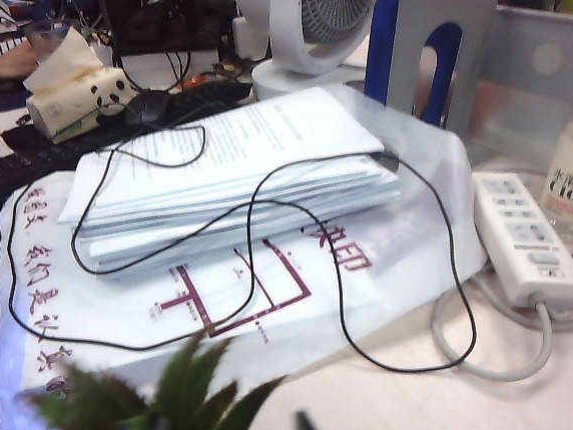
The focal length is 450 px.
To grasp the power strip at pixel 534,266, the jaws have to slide right.
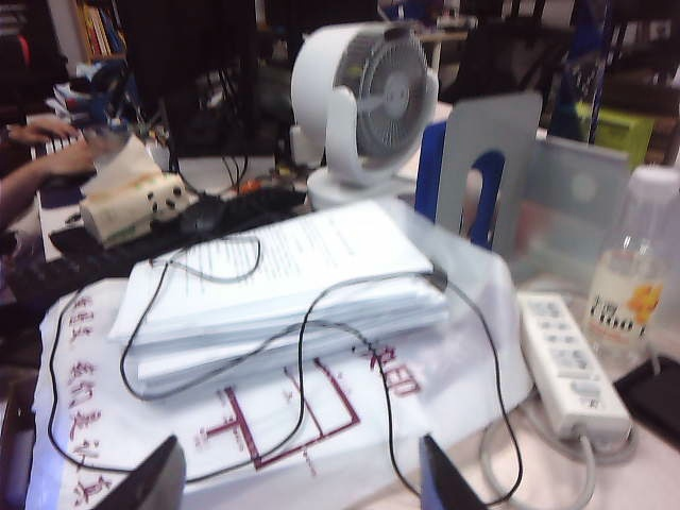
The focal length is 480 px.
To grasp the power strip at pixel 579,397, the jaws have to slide right.
